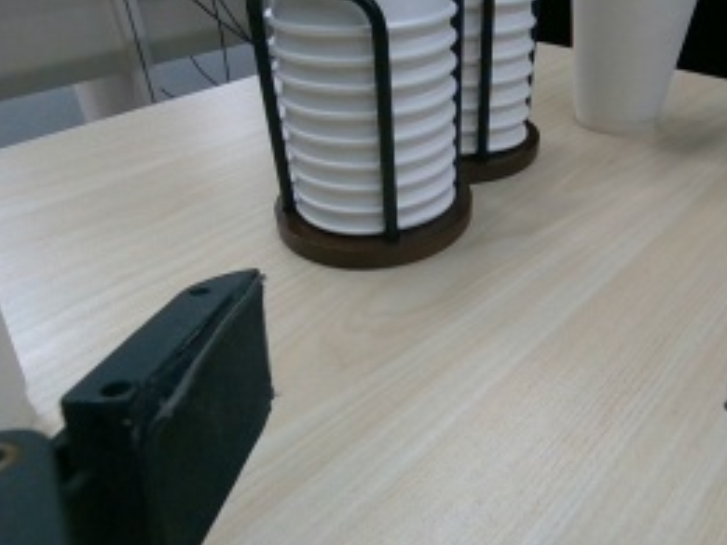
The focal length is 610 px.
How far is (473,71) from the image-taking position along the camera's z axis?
0.332m

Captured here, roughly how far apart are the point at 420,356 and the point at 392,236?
7.0 cm

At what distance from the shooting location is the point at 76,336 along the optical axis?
28.0 cm

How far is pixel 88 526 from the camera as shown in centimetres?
6.8

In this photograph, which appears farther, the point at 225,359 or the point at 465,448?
the point at 465,448

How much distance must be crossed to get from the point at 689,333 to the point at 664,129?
0.229 meters

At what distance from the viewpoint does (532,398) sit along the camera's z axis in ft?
0.733

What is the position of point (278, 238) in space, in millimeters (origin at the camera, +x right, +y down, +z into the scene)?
(-44, -18, 334)

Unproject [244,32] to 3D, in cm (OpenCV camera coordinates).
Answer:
(-34.3, -71.1, 184.1)

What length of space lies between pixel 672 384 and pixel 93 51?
5.835ft

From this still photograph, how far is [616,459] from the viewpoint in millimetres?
196

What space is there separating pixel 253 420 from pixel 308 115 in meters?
0.205

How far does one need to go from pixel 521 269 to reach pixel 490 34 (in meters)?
0.130

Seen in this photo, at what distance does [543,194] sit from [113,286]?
234 millimetres

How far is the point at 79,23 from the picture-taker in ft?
5.346

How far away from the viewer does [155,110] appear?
0.516 metres

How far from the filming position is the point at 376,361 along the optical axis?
0.815 ft

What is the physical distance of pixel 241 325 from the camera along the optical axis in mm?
90

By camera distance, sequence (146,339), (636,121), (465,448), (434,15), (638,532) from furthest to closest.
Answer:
(636,121) > (434,15) > (465,448) > (638,532) > (146,339)

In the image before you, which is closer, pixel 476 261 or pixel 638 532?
pixel 638 532

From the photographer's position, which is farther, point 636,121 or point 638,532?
point 636,121

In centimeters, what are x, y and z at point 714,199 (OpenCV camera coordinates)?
(20.5, -4.2, 32.8)

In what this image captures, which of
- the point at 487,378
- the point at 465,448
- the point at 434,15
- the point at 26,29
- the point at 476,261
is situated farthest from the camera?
the point at 26,29
